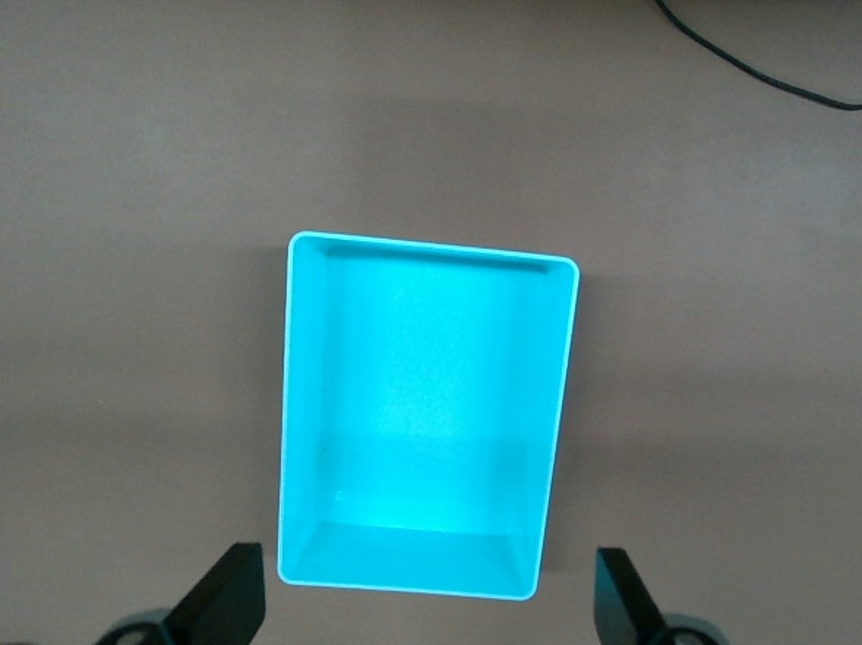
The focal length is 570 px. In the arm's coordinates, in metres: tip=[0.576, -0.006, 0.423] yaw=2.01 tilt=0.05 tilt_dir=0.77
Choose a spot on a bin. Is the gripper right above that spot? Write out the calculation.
Bin: at (300, 383)
Spot straight below the gripper: (450, 344)
Gap right in the picture ~ -0.133 m
Gap up in the picture ~ -0.022 m
Picture right, in the arm's axes = (cos(yaw), sin(yaw)) = (cos(2.01), sin(2.01)) = (-0.425, 0.905)
Picture up, in the arm's axes = (-sin(yaw), cos(yaw)) = (-0.905, -0.425)
Move = gap right * picture right + gap up * picture up = -0.133 * (-0.425, 0.905) + (-0.022) * (-0.905, -0.425) = (0.076, -0.111) m
Goal = tip + move = (0.576, -0.006) + (0.076, -0.111) = (0.652, -0.117) m
Distance to move = sqrt(0.076**2 + (-0.111)**2) = 0.135 m
Lined up (within 0.02 m)? 0.135 >= 0.02, so no
